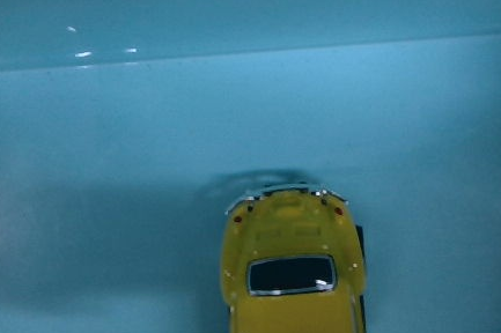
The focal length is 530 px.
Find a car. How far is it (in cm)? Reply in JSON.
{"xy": [294, 244], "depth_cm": 15.3}
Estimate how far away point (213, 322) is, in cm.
19.2
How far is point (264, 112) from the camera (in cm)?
19.1
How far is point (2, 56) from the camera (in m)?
0.190
